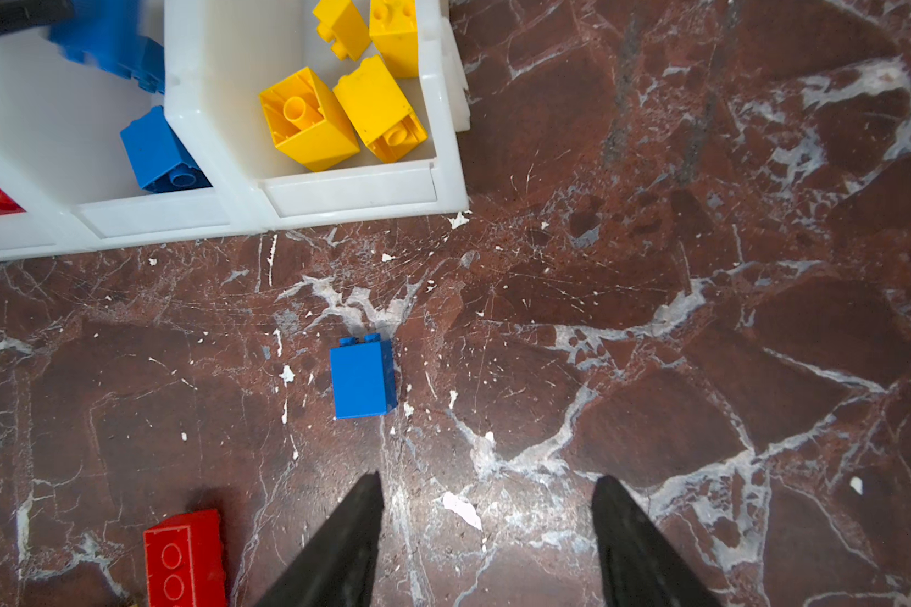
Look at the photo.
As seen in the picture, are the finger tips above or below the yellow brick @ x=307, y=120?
The finger tips appear below the yellow brick @ x=307, y=120 in the picture.
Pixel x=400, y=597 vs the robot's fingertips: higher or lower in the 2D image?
In the 2D image, pixel x=400, y=597 appears lower than the robot's fingertips.
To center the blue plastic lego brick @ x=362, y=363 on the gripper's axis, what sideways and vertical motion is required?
The gripper should go 7.2 centimetres to the left and 4.8 centimetres down.
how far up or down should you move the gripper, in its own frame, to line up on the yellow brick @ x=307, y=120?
Nudge it 6.9 centimetres up.
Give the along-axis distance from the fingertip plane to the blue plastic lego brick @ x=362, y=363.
Approximately 10.7 centimetres.
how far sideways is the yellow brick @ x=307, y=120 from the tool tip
Probably 9.9 centimetres to the left.
